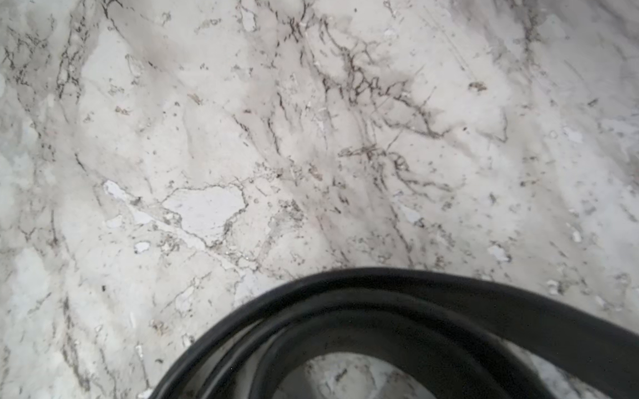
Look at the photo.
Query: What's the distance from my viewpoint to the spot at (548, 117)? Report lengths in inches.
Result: 7.4in.
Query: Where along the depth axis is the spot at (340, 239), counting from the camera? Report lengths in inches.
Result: 5.7in.
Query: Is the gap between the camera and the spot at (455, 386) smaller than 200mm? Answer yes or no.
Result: Yes.
